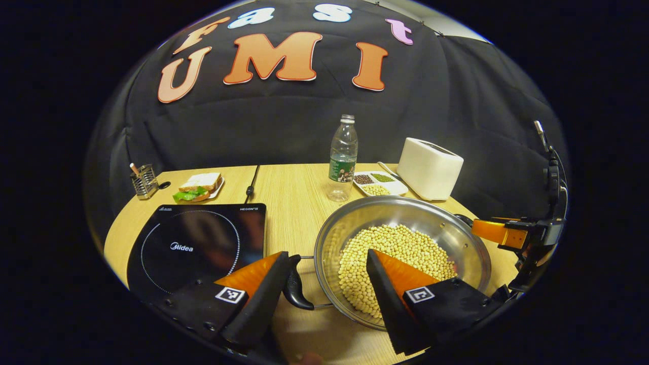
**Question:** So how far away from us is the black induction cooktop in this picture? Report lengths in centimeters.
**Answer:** ~18.4 centimeters

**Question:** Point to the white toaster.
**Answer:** x=430, y=167

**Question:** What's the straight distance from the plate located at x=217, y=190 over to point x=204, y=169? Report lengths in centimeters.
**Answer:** ~27.4 centimeters

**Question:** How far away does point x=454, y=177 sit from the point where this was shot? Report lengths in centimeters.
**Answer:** ~37.4 centimeters

